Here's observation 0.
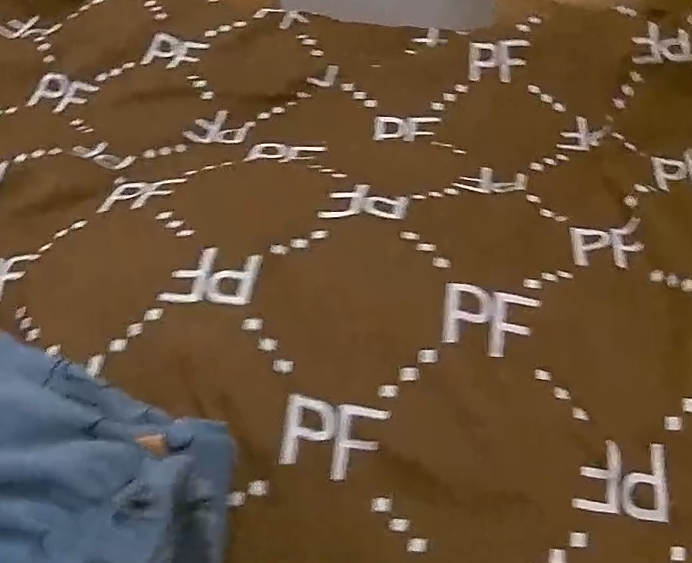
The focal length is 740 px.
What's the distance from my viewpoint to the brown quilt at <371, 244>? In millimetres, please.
I'd estimate 286 mm.
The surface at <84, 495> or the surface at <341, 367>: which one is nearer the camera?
It looks like the surface at <84, 495> is nearer.
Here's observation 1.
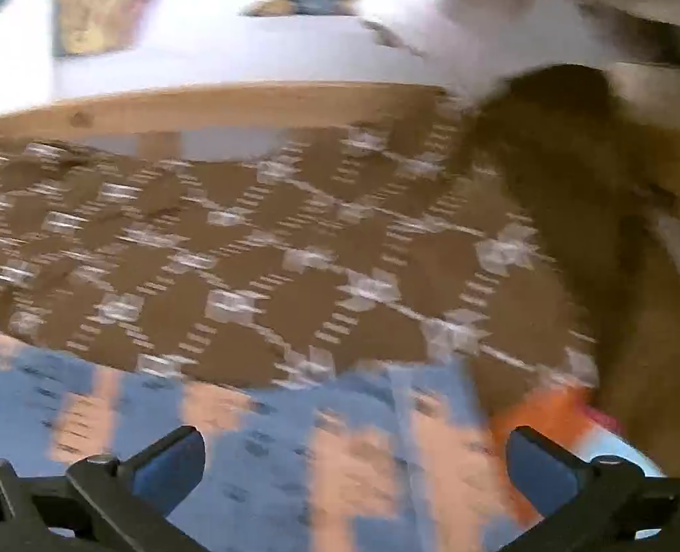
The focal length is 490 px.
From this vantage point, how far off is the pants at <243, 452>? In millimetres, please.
Roughly 254 mm.
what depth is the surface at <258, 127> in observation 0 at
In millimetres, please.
419 mm, roughly.
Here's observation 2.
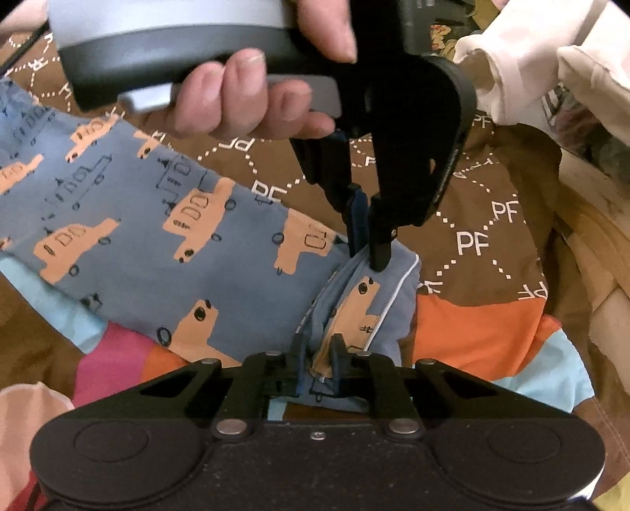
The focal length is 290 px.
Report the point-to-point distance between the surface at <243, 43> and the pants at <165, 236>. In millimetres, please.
About 162 mm.
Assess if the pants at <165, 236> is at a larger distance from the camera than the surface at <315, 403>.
Yep
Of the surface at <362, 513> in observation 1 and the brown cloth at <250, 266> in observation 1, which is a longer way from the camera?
the brown cloth at <250, 266> in observation 1
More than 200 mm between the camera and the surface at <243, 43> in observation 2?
Nope
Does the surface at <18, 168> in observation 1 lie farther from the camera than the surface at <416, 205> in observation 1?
Yep
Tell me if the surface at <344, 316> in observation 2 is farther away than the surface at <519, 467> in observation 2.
Yep
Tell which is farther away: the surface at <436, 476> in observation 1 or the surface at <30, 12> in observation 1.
Probably the surface at <30, 12> in observation 1.
